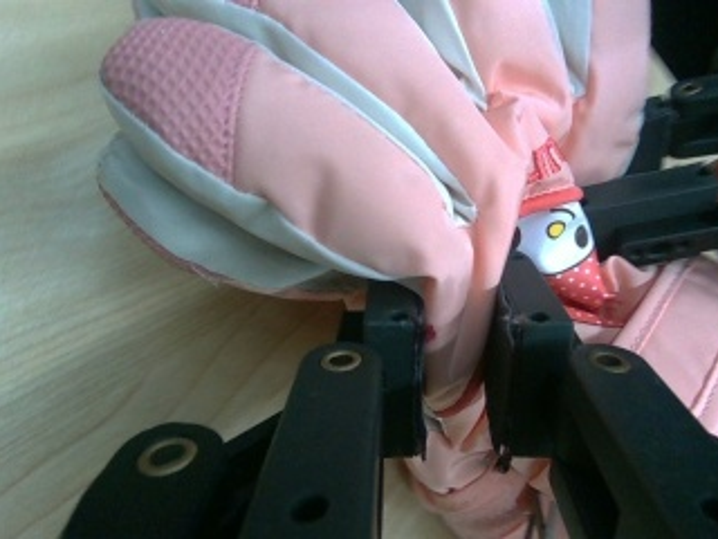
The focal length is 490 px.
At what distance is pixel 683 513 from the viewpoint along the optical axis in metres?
0.042

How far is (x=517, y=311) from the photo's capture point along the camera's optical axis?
7.6 centimetres

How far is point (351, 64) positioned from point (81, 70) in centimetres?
11.1

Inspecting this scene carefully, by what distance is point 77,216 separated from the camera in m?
0.135

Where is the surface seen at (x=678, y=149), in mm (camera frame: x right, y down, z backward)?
(81, -30, -116)

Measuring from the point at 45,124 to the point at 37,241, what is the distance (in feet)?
0.114

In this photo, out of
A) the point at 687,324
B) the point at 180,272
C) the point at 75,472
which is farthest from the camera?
the point at 180,272

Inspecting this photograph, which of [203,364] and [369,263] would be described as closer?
[369,263]

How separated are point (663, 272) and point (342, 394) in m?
0.073

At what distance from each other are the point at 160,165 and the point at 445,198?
4.6 cm

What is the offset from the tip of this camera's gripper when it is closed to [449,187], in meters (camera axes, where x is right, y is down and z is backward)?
(-0.004, -0.021, 0.030)

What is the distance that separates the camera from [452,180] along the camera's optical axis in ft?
0.267

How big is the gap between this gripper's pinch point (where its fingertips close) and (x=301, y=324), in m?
0.053

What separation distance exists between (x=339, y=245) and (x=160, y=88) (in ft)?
0.116

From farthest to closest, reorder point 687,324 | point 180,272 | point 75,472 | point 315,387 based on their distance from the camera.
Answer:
point 180,272 → point 75,472 → point 687,324 → point 315,387

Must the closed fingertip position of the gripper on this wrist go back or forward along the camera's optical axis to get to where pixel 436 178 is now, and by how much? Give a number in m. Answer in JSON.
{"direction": "back", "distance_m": 0.031}

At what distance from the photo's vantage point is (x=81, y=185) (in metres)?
0.138

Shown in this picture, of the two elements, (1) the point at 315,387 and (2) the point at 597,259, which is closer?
(1) the point at 315,387

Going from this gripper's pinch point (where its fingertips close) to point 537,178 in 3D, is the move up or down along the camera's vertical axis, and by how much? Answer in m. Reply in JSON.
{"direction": "up", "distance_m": 0.025}

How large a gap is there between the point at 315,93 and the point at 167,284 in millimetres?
83

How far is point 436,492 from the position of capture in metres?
0.119

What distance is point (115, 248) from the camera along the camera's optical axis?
136 mm

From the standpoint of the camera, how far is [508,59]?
0.088m

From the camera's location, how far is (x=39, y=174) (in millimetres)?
135

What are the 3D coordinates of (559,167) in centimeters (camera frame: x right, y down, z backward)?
(3.9, -2.0, -9.2)

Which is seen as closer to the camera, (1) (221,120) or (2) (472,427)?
(1) (221,120)

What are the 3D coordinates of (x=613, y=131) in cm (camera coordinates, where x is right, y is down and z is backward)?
(5.3, -2.9, -9.7)
